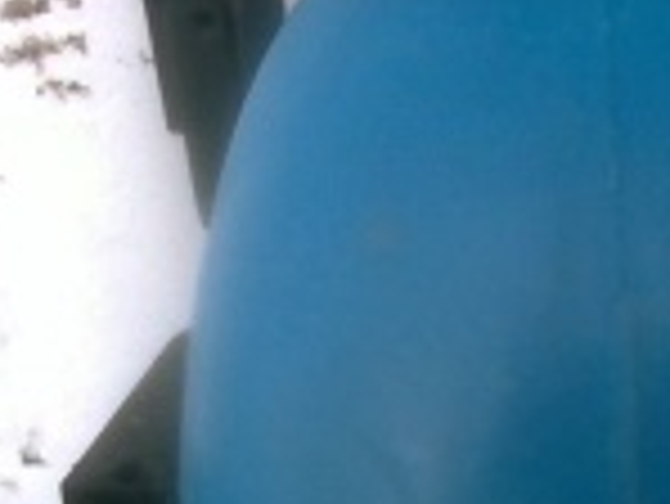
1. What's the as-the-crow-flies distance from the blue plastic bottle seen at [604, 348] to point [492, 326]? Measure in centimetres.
about 0.8 cm
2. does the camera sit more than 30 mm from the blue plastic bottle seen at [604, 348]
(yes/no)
yes
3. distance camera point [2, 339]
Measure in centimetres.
about 30.4 cm
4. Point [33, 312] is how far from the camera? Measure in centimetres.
about 29.9 cm
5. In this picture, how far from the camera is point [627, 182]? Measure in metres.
about 0.066 m
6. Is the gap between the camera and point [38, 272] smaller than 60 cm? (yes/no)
yes
